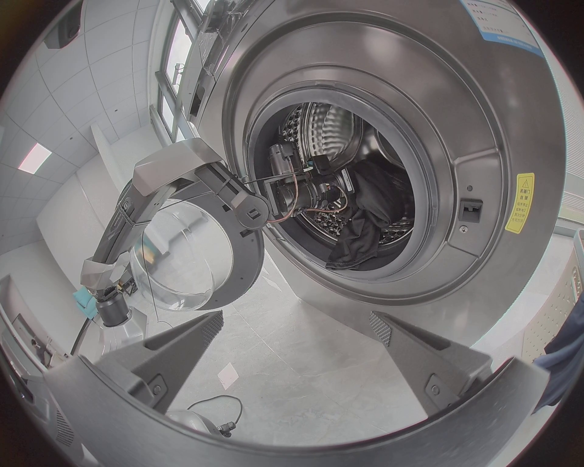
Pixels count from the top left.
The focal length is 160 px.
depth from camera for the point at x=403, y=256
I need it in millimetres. about 178 millimetres
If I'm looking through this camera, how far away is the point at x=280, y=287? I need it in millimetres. about 775 millimetres
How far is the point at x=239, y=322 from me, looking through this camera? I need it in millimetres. about 682 millimetres
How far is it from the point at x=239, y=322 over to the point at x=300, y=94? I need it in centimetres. about 84.2 centimetres
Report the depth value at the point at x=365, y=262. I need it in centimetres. about 27.9 centimetres
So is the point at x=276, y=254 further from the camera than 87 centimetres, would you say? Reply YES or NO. NO
